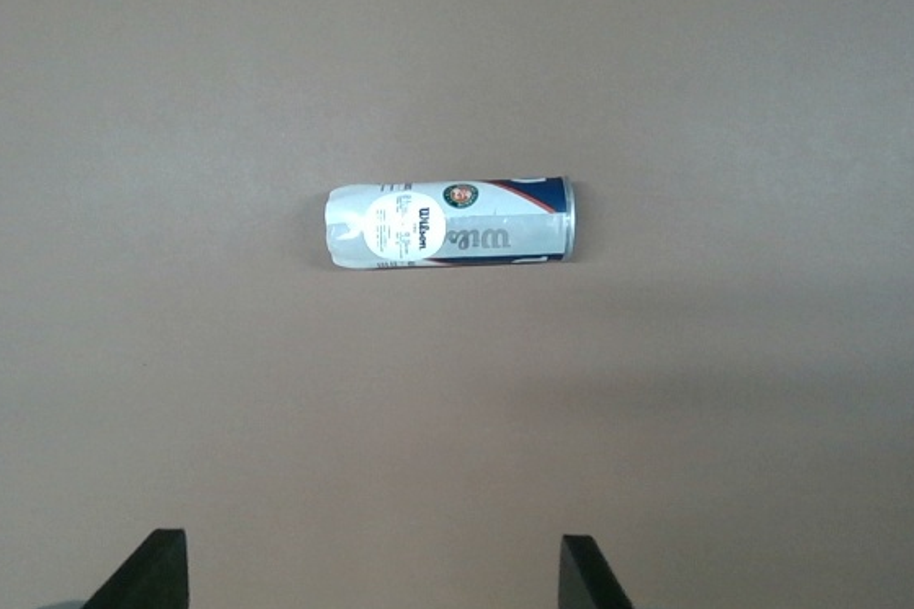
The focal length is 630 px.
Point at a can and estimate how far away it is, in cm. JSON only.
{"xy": [516, 219], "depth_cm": 53.0}
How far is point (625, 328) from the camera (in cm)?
61.4
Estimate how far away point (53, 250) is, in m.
0.63
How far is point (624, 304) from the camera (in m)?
0.61
